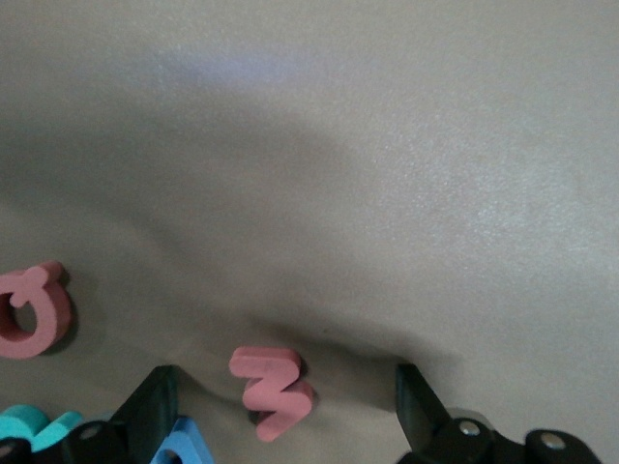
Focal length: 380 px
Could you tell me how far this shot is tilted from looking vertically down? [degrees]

9

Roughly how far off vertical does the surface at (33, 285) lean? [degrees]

87

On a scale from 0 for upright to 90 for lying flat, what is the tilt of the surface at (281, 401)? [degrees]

89

